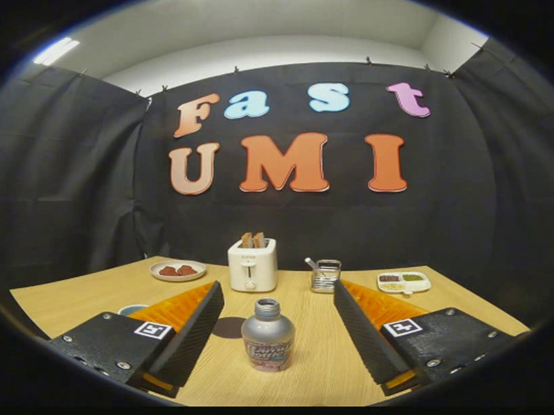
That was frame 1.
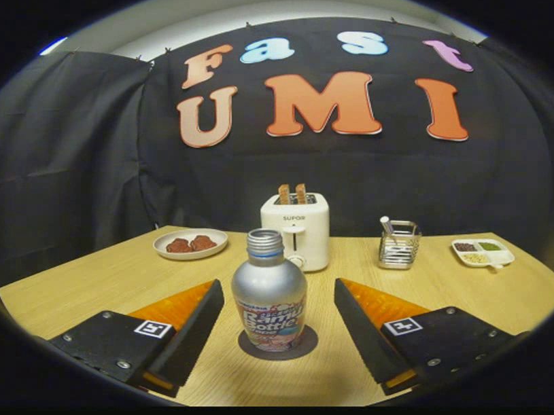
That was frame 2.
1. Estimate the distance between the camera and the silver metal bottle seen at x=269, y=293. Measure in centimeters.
16.5 cm
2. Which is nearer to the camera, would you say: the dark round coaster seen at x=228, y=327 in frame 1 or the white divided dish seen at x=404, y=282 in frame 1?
the dark round coaster
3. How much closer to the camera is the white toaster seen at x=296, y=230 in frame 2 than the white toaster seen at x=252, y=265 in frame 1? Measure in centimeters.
18.2 cm
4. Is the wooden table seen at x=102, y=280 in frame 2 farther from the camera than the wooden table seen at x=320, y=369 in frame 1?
yes
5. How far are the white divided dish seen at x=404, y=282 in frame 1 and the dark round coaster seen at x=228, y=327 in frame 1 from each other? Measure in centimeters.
49.8 cm
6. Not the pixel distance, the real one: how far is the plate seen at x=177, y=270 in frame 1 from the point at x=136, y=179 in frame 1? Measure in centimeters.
60.3 cm
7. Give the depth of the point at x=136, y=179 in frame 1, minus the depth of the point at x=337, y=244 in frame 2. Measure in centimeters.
39.3 cm
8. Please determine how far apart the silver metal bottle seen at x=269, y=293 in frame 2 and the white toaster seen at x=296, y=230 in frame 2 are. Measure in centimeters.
22.4 cm
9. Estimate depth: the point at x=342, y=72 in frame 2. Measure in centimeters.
57.8 cm
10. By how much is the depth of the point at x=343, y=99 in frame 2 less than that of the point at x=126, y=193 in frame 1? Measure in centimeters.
35.1 cm
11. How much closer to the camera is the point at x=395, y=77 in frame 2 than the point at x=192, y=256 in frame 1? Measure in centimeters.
48.4 cm
